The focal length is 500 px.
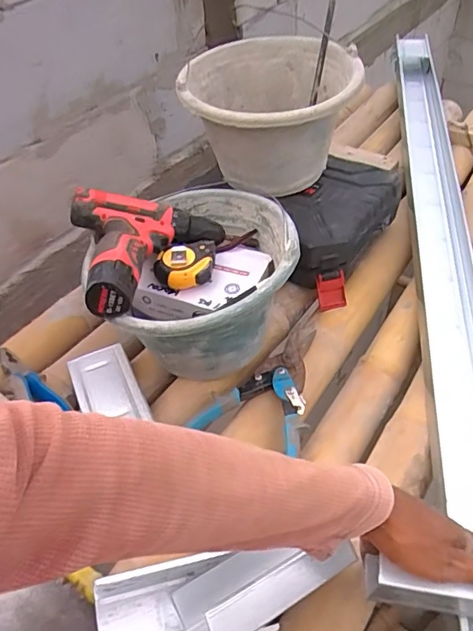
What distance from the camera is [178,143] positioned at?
46.52 inches

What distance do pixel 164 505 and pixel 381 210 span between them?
60.8 centimetres

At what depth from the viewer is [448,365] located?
0.62 meters

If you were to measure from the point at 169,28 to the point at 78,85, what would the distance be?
289 millimetres

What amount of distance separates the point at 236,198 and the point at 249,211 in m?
0.03

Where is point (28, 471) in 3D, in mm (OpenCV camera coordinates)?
(-98, 73, 237)

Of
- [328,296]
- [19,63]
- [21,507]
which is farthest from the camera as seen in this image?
[19,63]

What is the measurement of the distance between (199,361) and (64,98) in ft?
2.00

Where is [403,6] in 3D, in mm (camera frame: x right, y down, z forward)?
(639, -1185, 1917)

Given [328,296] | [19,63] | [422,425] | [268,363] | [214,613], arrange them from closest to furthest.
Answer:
[214,613] → [422,425] → [268,363] → [328,296] → [19,63]

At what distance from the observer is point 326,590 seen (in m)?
0.49

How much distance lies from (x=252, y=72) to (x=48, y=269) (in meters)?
0.53

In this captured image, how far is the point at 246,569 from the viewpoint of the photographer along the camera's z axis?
0.48 metres

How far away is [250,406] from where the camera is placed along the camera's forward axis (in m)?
0.63

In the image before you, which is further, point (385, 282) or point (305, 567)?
point (385, 282)

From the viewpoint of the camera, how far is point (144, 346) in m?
0.70

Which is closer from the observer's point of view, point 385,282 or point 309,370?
point 309,370

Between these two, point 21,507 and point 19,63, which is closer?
point 21,507

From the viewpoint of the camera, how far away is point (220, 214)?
2.274 ft

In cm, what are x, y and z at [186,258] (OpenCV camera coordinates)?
(-6.0, -6.9, 60.0)

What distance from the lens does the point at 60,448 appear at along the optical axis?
0.822 ft

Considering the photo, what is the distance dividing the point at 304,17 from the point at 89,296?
1287 millimetres

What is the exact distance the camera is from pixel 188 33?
3.720ft
